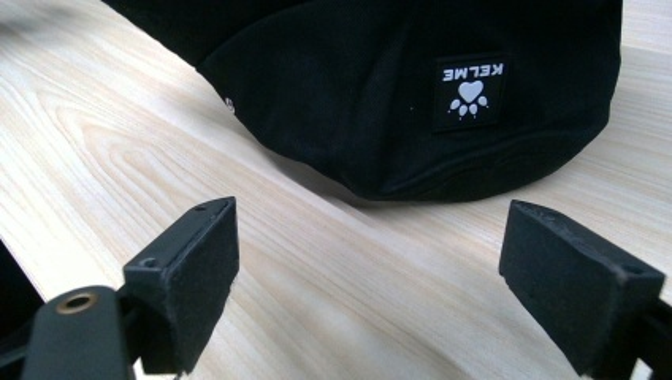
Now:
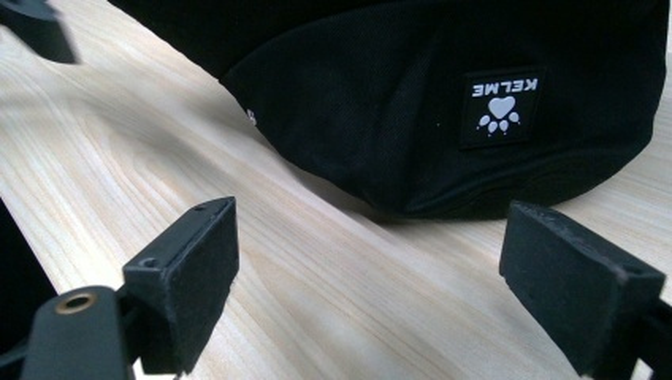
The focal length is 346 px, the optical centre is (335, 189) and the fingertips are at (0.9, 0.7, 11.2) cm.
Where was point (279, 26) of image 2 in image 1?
[254, 12]
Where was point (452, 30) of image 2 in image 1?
[421, 16]
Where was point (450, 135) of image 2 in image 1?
[423, 118]
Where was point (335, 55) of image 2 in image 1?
[310, 40]
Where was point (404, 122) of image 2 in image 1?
[379, 106]
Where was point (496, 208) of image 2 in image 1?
[469, 189]
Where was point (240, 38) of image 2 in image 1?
[215, 25]
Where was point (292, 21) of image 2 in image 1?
[266, 7]
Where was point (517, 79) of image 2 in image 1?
[484, 64]
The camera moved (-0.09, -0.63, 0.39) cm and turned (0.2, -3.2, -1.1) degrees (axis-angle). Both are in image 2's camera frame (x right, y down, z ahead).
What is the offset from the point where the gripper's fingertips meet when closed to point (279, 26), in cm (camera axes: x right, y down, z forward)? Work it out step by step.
Match in image 1: (254, 12)
Lens distortion: small
Corrected for the turn = (254, 12) rotated by (-0.2, 3.2, 1.1) degrees = (278, 14)
Parallax in y = 14 − 26 = -12 px
Pixels from centre = 14 − 189 = -175 px
Depth = (focal length × move down − pixels from centre × move ahead) ÷ parallax = (346 × (-0.63) − (-175) × 0.39) ÷ (-12) = (-217.98 − (-68.25)) ÷ (-12) = -149.73 ÷ (-12) = 12.5 cm
Right of the camera = (x − centre x) × depth ÷ focal length = (279 − 335) × 12.5 ÷ 346 = -2.0 cm
Down from the camera = (y − centre y) × depth ÷ focal length = (26 − 189) × 12.5 ÷ 346 = -5.9 cm
From the fingertips = (right, down, depth) − fingertips = (-2.0, -5.9, 12.5) − (0.9, 0.7, 11.2) = (-2.9, -6.6, 1.3) cm
If I closed now, would that point be between the fingertips? no
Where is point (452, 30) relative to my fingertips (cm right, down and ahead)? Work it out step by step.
Match in image 1: (421, 16)
Lens distortion: small
Corrected for the turn = (421, 16) rotated by (-0.2, 3.2, 1.1) degrees = (445, 17)
Parallax in y = 17 − 30 = -13 px
Pixels from centre = 17 − 189 = -172 px
Depth = (focal length × move down − pixels from centre × move ahead) ÷ parallax = (346 × (-0.63) − (-172) × 0.39) ÷ (-13) = (-217.98 − (-67.08)) ÷ (-13) = -150.9 ÷ (-13) = 11.6 cm
Right of the camera = (x − centre x) × depth ÷ focal length = (452 − 335) × 11.6 ÷ 346 = 3.9 cm
Down from the camera = (y − centre y) × depth ÷ focal length = (30 − 189) × 11.6 ÷ 346 = -5.3 cm
From the fingertips = (right, down, depth) − fingertips = (3.9, -5.3, 11.6) − (0.9, 0.7, 11.2) = (3.0, -6.0, 0.4) cm
If I closed now, would that point be between the fingertips? no
